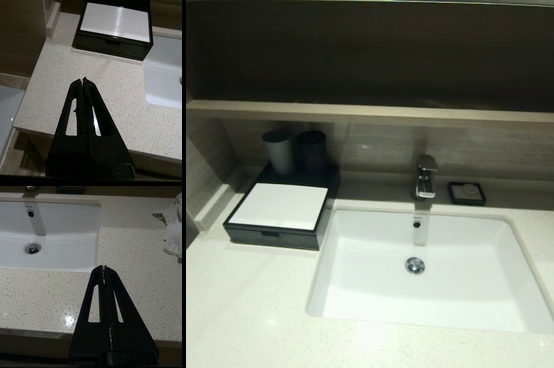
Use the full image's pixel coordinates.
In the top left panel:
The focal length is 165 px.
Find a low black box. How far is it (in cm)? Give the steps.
Pixel: (114, 37)
Edges: (80, 18), (152, 31)
Apparent span = sqrt((152 - 80)^2 + (31 - 18)^2) = 73 px
Physical span: about 21.6 cm
Distance from the camera = focal length * physical span / apparent span = 165 * 21.6 / 73 = 48.8 cm
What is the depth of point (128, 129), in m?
0.394
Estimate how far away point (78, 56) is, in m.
0.506
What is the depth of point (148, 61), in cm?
67.7
